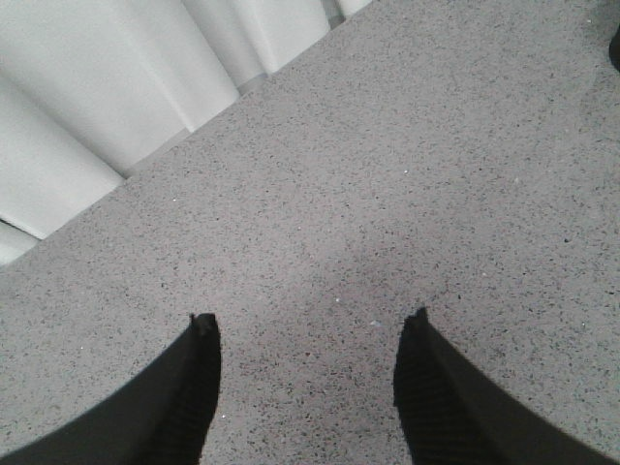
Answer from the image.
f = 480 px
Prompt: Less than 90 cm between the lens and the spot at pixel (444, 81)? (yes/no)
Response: yes

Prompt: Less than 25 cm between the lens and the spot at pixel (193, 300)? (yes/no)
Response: no

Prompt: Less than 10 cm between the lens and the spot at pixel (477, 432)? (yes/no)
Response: yes

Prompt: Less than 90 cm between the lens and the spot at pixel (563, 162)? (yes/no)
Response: yes

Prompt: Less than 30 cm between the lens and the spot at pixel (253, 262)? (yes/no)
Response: no

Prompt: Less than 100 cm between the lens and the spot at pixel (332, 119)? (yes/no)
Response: yes

